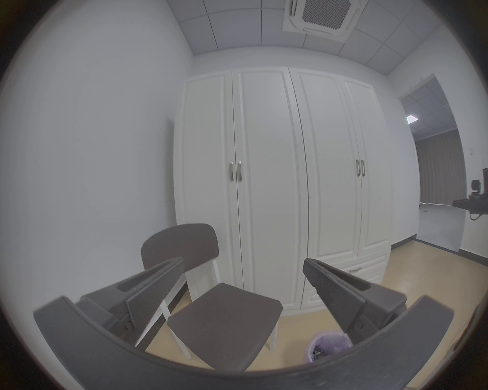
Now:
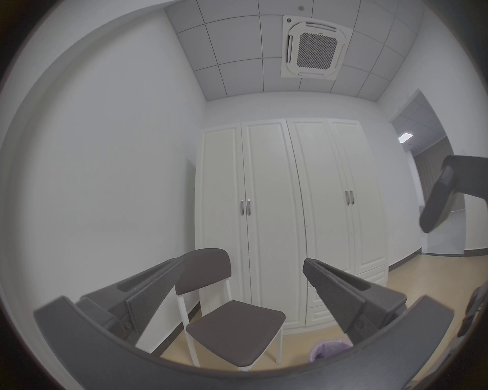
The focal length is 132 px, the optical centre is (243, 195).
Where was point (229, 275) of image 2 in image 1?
[217, 254]
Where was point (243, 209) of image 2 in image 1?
[232, 174]
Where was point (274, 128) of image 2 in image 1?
[274, 78]
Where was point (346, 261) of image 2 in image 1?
[350, 241]
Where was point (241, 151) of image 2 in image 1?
[232, 102]
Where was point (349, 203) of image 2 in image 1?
[359, 175]
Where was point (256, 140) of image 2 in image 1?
[251, 89]
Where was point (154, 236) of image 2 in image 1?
[127, 211]
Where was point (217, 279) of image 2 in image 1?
[203, 261]
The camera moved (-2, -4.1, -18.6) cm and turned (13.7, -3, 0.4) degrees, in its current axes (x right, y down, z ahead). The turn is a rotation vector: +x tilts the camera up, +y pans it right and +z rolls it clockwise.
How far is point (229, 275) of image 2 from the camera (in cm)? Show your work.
Same point in image 1: (217, 254)
Lens distortion: too large to triangulate
Estimated depth ≈ 77.0 cm
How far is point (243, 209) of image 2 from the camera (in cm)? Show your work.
Same point in image 1: (232, 174)
Lens distortion: small
Corrected for the turn = (232, 174) rotated by (-13.7, 3, -0.4) degrees = (239, 206)
Shift in x = 239 - 243 = -4 px, too small to triangulate
Estimated depth ≈ 92.1 cm
